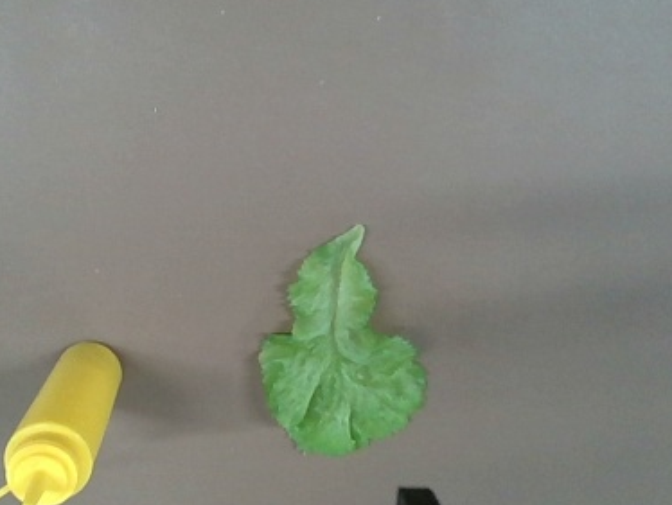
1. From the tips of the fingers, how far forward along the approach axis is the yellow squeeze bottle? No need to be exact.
191 mm
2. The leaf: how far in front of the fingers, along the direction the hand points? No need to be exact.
330 mm
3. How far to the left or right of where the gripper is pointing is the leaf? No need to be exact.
86 mm to the right
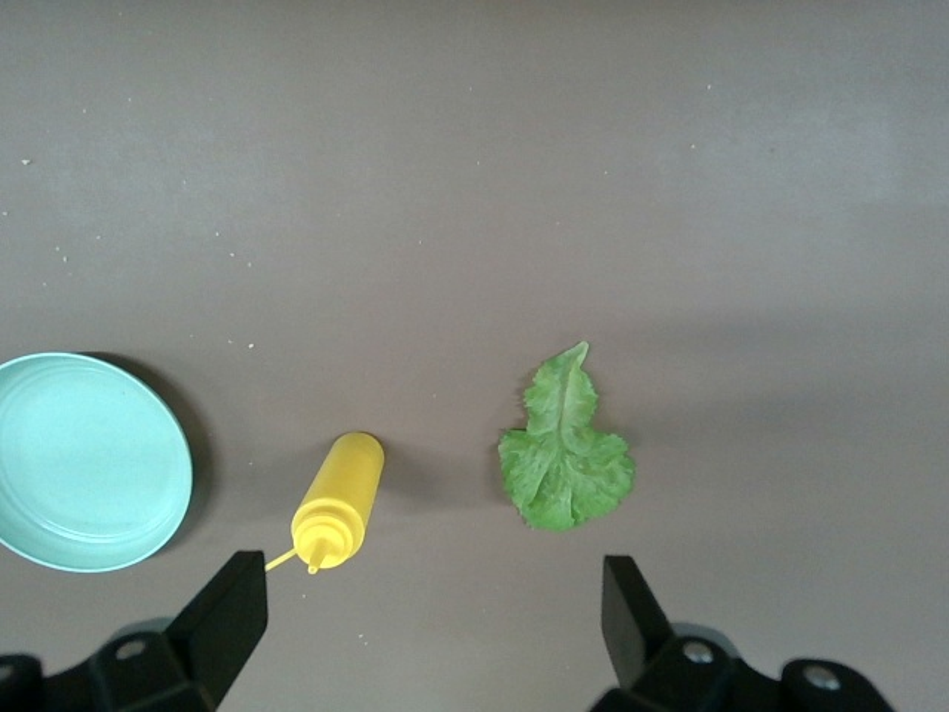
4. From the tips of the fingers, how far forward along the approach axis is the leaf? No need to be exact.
331 mm
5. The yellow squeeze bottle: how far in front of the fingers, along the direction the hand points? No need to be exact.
189 mm
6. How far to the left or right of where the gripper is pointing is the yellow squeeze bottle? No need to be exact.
81 mm to the left
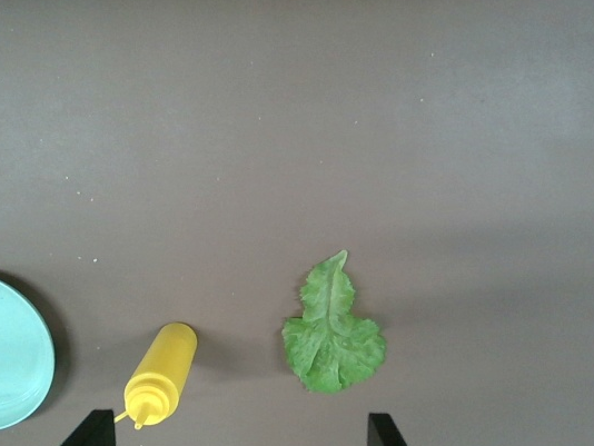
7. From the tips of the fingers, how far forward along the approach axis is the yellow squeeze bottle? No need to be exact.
192 mm
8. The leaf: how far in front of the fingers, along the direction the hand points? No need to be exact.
328 mm
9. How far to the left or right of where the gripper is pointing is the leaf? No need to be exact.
84 mm to the right
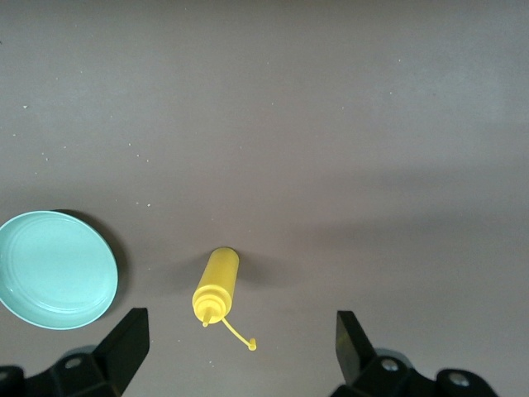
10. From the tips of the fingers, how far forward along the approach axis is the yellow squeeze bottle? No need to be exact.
205 mm
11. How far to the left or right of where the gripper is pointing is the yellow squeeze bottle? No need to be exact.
49 mm to the left
